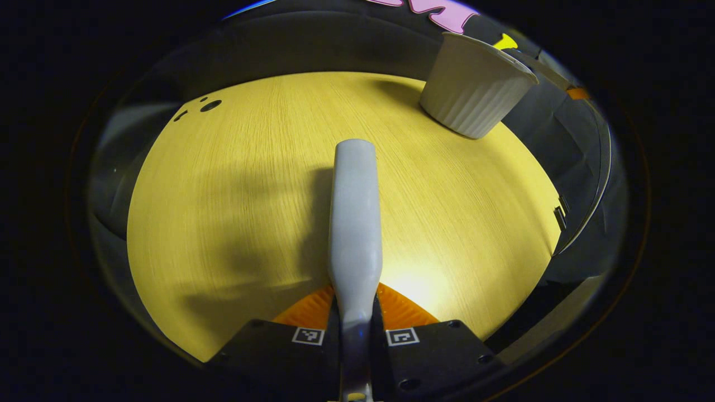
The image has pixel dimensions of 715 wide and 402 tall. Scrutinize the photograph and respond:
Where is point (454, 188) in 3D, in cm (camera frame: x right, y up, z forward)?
(13.5, 2.6, 22.1)

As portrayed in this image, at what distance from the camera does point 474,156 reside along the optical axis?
26.8 centimetres

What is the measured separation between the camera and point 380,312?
0.09 meters

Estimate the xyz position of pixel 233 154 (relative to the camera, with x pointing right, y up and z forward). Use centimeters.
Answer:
(-15.1, 7.1, 17.3)

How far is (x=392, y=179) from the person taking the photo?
8.08 inches

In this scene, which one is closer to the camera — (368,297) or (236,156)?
(368,297)

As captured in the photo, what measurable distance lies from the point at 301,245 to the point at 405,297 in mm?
103

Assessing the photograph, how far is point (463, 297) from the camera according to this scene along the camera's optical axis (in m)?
0.16

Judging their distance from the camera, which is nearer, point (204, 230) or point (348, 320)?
point (348, 320)

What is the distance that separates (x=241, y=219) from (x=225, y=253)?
0.142ft

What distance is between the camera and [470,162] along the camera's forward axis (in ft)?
0.84

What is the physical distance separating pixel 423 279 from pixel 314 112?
287 mm

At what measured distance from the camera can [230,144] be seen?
177mm

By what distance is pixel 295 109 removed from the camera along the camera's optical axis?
0.745 ft

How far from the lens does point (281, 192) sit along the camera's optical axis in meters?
0.17

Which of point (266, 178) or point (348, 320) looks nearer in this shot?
point (348, 320)

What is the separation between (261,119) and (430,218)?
277mm

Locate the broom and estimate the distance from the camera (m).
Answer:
(355,217), 0.119 m
